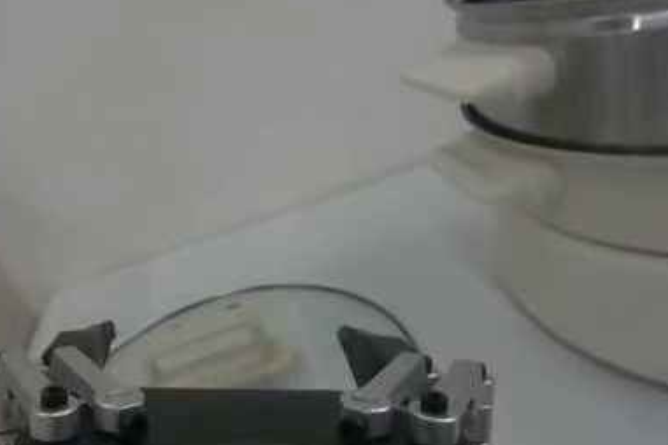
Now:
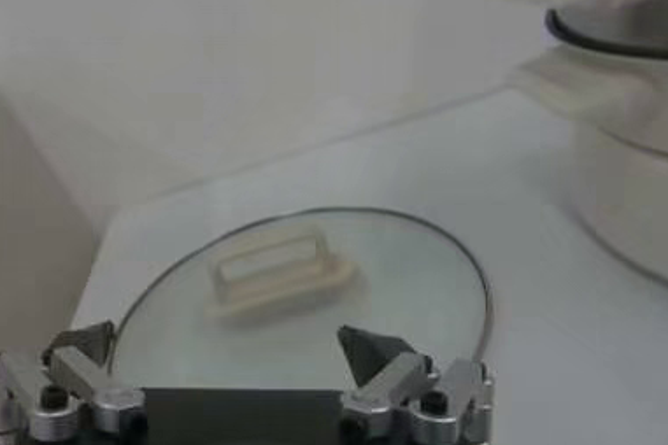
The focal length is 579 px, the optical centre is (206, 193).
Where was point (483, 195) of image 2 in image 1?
[417, 269]
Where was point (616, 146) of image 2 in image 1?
[534, 226]
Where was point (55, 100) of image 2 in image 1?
out of view
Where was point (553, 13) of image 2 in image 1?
[466, 103]
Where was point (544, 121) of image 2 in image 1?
[471, 191]
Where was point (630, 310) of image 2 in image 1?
[562, 390]
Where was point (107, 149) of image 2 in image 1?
[44, 229]
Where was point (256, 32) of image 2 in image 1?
[191, 110]
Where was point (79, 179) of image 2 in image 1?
[15, 261]
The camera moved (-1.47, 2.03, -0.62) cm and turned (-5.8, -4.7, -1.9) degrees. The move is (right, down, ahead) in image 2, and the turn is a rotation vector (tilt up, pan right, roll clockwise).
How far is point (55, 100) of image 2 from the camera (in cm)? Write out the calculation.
Same point in image 1: out of view, so can't triangulate
Estimated depth ≈ 66.5 cm
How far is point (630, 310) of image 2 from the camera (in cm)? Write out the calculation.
Same point in image 1: (562, 390)
Lens distortion: small
With the camera's turn undone = (562, 390) rotated by (5.8, 4.7, 1.9) degrees = (613, 348)
Disparity in y = 348 - 310 = 38 px
Pixels from centre = 348 - 193 = 155 px
Depth = (focal length * move down - pixels from centre * move ahead) / disparity = (579 * 2.03 - 155 * (-0.62)) / 38 = (1175.37 - (-96.1)) / 38 = 1271.47 / 38 = 33.5 cm
